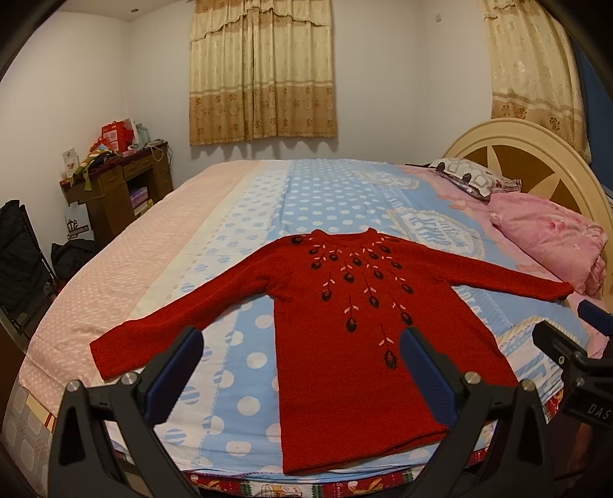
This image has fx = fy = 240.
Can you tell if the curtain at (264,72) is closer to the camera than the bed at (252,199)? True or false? False
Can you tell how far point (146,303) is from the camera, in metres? Approx. 0.388 metres
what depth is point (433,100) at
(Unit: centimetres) Approx. 159.6 centimetres
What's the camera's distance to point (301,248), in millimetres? Approx. 550 millimetres
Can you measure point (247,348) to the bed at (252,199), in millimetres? Approx. 624 millimetres
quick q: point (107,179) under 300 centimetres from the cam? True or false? True
